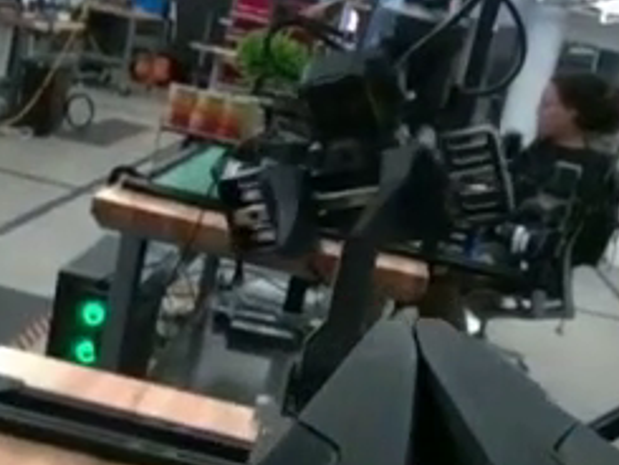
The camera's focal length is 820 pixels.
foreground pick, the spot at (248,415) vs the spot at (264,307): The spot at (248,415)
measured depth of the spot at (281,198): 0.51 m
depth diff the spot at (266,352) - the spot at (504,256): 1.16 m
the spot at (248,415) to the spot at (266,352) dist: 2.06 m
